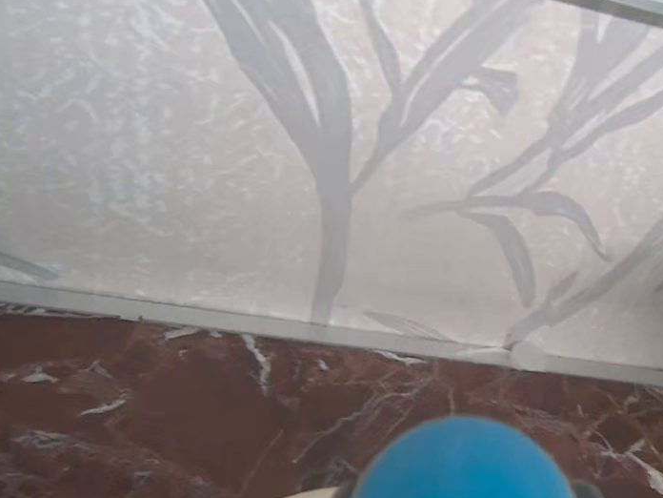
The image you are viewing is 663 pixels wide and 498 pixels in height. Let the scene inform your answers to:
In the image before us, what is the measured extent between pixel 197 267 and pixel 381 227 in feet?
0.583

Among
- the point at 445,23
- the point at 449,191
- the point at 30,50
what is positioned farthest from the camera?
the point at 449,191

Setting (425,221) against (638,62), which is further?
(425,221)

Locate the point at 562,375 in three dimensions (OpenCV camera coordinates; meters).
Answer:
(0.241, 0.121, 0.648)

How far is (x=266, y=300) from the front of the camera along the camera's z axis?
672 mm

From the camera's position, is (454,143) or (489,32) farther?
(454,143)

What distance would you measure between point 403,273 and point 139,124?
267 mm

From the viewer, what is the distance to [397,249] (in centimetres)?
62.0

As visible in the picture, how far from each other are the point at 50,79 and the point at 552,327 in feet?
1.670

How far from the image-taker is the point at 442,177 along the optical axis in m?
0.566

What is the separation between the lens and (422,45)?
48.7 centimetres

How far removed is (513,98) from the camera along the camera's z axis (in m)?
0.510

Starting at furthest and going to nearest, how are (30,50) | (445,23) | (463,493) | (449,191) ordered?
(449,191), (30,50), (445,23), (463,493)

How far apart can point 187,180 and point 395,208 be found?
7.16 inches

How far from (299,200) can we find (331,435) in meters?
0.190

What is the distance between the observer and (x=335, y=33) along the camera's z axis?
488 millimetres

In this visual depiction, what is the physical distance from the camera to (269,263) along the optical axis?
64.2 cm

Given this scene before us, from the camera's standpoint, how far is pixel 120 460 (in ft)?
1.805

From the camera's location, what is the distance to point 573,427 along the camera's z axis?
60.6cm

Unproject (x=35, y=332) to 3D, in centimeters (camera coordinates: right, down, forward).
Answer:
(-23.9, 5.9, 62.1)

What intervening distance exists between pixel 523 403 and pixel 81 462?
0.372 meters

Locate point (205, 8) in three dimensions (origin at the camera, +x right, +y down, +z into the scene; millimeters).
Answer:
(-90, -170, 487)

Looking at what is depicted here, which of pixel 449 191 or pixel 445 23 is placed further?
pixel 449 191
